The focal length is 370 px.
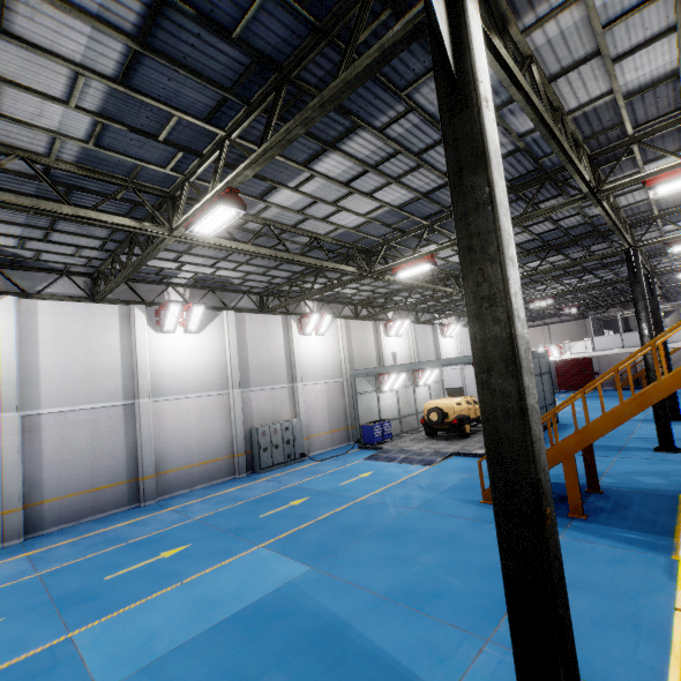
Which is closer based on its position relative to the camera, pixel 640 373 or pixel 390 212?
pixel 390 212

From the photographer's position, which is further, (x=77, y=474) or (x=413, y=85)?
(x=77, y=474)

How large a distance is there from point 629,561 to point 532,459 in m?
6.25

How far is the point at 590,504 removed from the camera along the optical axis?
979 cm

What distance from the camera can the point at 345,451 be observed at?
2079cm

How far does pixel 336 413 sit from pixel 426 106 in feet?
59.0

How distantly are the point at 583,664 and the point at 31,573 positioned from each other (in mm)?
12184

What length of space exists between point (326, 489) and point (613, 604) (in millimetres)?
9560

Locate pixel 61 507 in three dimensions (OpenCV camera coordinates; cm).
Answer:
(-961, 576, 1287)

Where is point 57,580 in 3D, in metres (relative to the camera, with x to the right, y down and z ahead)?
(-6.82, 5.78, 8.97)

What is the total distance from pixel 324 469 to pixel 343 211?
38.0 ft

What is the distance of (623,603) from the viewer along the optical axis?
5831 millimetres

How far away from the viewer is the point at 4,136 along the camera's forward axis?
7.03 m

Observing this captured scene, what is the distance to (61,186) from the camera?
8620 mm

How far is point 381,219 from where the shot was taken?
1231cm

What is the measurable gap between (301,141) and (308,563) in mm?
9326

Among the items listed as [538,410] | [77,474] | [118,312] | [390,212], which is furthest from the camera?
[118,312]

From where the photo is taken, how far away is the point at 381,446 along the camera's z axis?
2024 cm

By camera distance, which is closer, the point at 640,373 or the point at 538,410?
the point at 538,410

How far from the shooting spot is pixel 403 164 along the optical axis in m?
9.18

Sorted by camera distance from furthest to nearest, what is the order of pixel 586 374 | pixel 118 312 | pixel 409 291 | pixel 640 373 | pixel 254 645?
pixel 586 374
pixel 640 373
pixel 409 291
pixel 118 312
pixel 254 645

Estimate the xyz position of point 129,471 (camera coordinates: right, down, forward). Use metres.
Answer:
(-8.17, 5.10, 14.47)

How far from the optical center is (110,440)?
14.2 m
